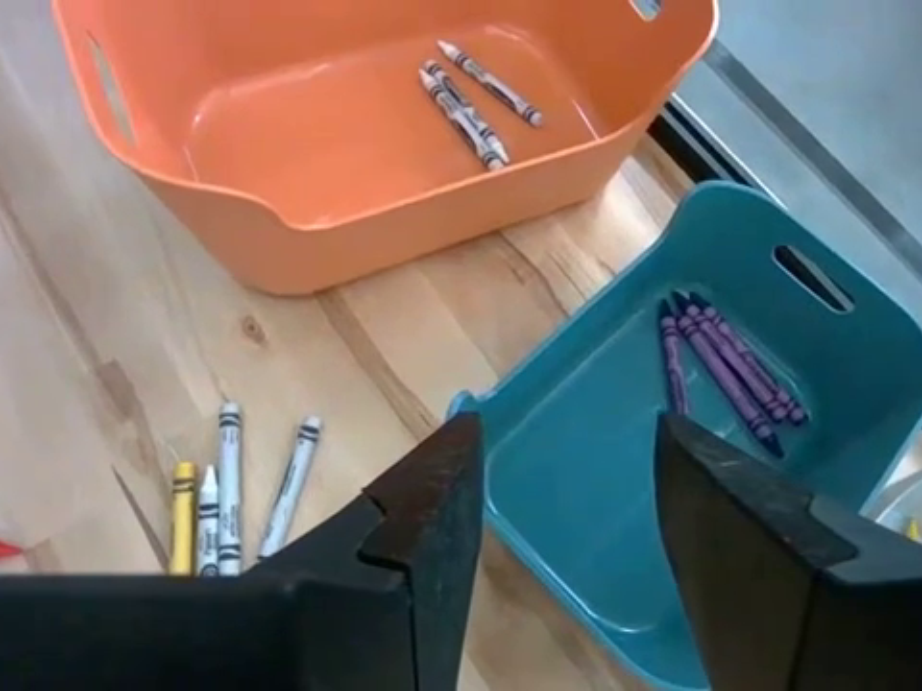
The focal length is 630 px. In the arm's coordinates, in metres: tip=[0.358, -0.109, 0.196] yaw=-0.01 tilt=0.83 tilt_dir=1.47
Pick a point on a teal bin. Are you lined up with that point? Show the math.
Teal bin: at (571, 409)
Spot straight below the gripper: (520, 555)
Error right in the picture ≈ 0.032 m
Error up in the picture ≈ 0.082 m
Picture right, in the arm's axes = (cos(yaw), sin(yaw)) = (cos(-0.01), sin(-0.01)) = (1.000, -0.010)
Picture up, in the arm's axes = (-sin(yaw), cos(yaw)) = (0.010, 1.000)
Move = error right * picture right + error up * picture up = 0.032 * (1.000, -0.010) + 0.082 * (0.010, 1.000) = (0.033, 0.082) m
New position = tip + move = (0.358, -0.109) + (0.033, 0.082) = (0.391, -0.027) m
Distance to move = sqrt(0.033^2 + 0.082^2) = 0.088 m
Lined up (within 0.02 m)? 0.088 >= 0.02, so no
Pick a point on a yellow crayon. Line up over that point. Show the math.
Yellow crayon: at (183, 478)
Spot straight below the gripper: (520, 555)
Error right in the picture ≈ -0.147 m
Error up in the picture ≈ 0.039 m
Picture right, in the arm's axes = (cos(yaw), sin(yaw)) = (cos(-0.01), sin(-0.01)) = (1.000, -0.010)
Picture up, in the arm's axes = (-sin(yaw), cos(yaw)) = (0.010, 1.000)
Move = error right * picture right + error up * picture up = -0.147 * (1.000, -0.010) + 0.039 * (0.010, 1.000) = (-0.147, 0.040) m
New position = tip + move = (0.358, -0.109) + (-0.147, 0.040) = (0.211, -0.069) m
Distance to move = sqrt((-0.147)^2 + 0.040^2) = 0.152 m
Lined up to begin with (within 0.02 m)? 0.152 >= 0.02, so no
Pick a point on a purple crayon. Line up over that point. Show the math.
Purple crayon: at (742, 402)
Spot straight below the gripper: (520, 555)
Error right in the picture ≈ 0.124 m
Error up in the picture ≈ 0.088 m
Picture right, in the arm's axes = (cos(yaw), sin(yaw)) = (cos(-0.01), sin(-0.01)) = (1.000, -0.010)
Picture up, in the arm's axes = (-sin(yaw), cos(yaw)) = (0.010, 1.000)
Move = error right * picture right + error up * picture up = 0.124 * (1.000, -0.010) + 0.088 * (0.010, 1.000) = (0.125, 0.087) m
New position = tip + move = (0.358, -0.109) + (0.125, 0.087) = (0.483, -0.022) m
Distance to move = sqrt(0.125^2 + 0.087^2) = 0.152 m
Lined up to begin with (within 0.02 m)? 0.152 >= 0.02, so no
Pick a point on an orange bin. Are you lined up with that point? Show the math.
Orange bin: at (260, 104)
Spot straight below the gripper: (520, 555)
Error right in the picture ≈ -0.154 m
Error up in the picture ≈ 0.264 m
Picture right, in the arm's axes = (cos(yaw), sin(yaw)) = (cos(-0.01), sin(-0.01)) = (1.000, -0.010)
Picture up, in the arm's axes = (-sin(yaw), cos(yaw)) = (0.010, 1.000)
Move = error right * picture right + error up * picture up = -0.154 * (1.000, -0.010) + 0.264 * (0.010, 1.000) = (-0.151, 0.266) m
New position = tip + move = (0.358, -0.109) + (-0.151, 0.266) = (0.207, 0.157) m
Distance to move = sqrt((-0.151)^2 + 0.266^2) = 0.306 m
Lined up (within 0.02 m)? 0.306 >= 0.02, so no
